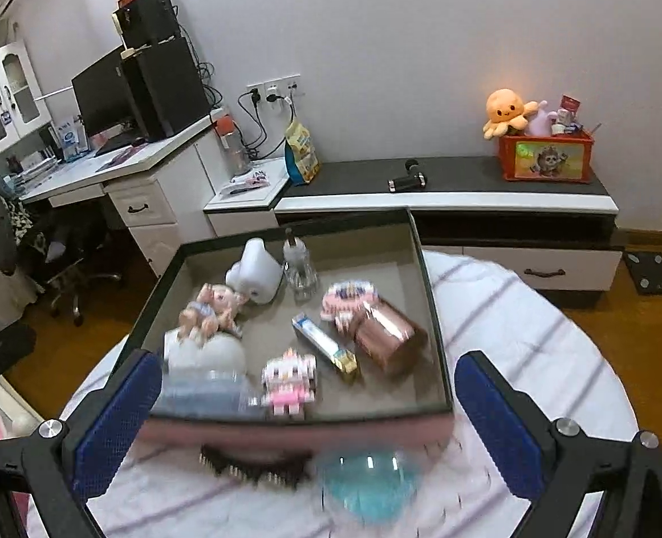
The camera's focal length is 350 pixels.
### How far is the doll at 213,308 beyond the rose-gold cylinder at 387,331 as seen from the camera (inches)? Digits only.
2.8

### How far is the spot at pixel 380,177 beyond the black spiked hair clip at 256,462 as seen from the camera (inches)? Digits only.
39.0

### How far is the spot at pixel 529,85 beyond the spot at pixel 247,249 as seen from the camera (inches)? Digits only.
24.2

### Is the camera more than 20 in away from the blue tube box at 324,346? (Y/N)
N

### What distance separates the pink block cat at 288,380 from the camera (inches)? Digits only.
10.3

